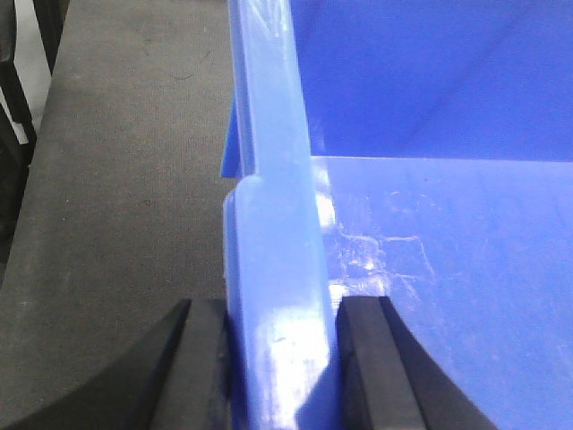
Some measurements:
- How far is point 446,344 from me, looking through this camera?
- It's roughly 28.7 cm from the lens.
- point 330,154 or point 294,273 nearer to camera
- Point 294,273 sits closer.
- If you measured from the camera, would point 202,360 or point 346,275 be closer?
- Point 202,360 is the nearer one.
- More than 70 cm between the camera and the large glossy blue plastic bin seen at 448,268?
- no
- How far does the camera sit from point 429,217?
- 33.0 cm from the camera.
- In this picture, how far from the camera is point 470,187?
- Roughly 34.7 cm from the viewpoint.
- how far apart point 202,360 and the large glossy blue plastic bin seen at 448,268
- I'd say 26.9 cm.
